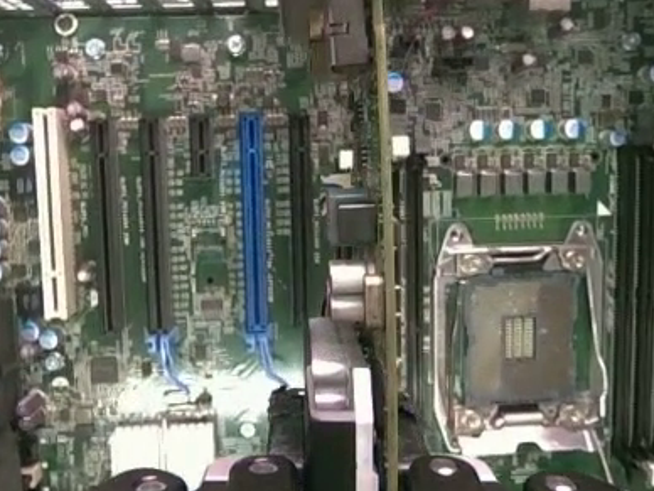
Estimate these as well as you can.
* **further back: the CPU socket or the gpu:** the CPU socket
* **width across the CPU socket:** 7.4 centimeters
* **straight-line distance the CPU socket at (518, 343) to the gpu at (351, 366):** 19.4 centimeters
